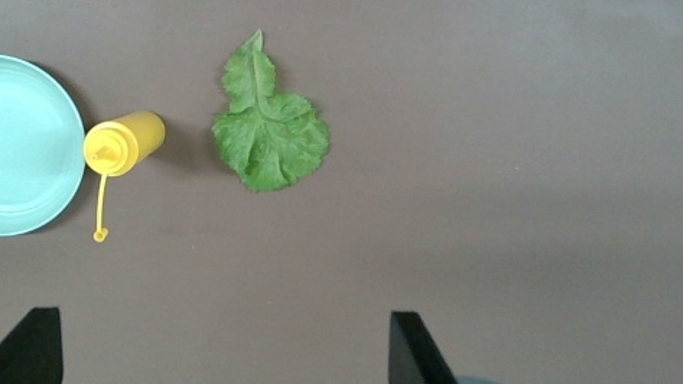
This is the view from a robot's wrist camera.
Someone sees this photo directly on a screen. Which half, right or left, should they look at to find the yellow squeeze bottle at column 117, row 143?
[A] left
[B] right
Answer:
A
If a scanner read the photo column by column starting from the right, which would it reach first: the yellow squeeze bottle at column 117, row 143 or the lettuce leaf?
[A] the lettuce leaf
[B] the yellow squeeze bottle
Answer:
A
